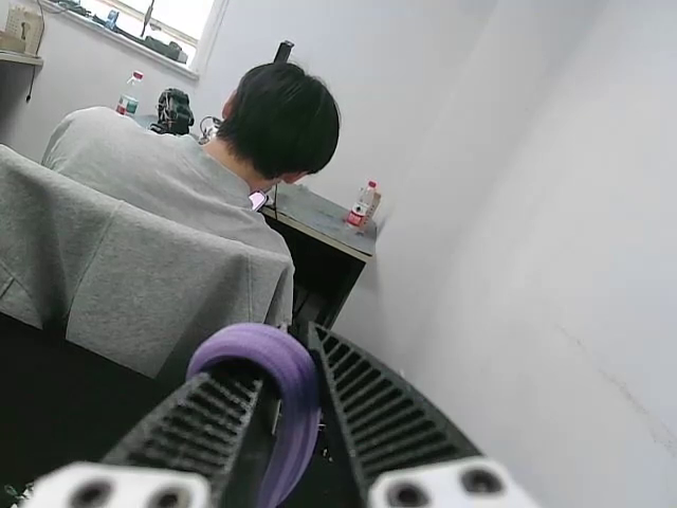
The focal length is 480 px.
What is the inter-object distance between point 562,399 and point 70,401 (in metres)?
0.76

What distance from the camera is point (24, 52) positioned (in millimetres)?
2533

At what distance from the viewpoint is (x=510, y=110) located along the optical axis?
1.82 m

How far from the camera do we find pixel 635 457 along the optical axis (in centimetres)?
63.7

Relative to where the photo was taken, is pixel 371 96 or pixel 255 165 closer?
pixel 255 165

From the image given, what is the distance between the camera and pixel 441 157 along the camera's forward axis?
7.668ft

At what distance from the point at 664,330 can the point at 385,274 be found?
1719mm

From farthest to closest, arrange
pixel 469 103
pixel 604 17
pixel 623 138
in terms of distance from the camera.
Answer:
pixel 469 103 > pixel 604 17 > pixel 623 138

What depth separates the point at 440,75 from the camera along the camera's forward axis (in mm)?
2436

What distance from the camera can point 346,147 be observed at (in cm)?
255.2

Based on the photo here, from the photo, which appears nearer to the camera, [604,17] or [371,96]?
[604,17]

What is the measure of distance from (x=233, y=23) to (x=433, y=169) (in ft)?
4.15

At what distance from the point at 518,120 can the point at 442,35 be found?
0.93 meters

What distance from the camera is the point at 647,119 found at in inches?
38.45

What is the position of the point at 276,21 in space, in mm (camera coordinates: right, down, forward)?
(-277, -1147, 2430)

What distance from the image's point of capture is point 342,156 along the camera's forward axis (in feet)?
8.41

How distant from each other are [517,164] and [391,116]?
1.09 meters

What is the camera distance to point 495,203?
156.0cm

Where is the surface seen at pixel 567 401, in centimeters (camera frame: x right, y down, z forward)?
(40.2, 26.0, 82.1)

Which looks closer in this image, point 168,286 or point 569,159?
point 168,286

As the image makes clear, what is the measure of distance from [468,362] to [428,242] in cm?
84.7

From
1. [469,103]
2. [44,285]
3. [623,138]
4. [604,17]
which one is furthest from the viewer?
[469,103]

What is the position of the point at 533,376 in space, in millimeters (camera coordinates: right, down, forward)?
(398, 251, 949)
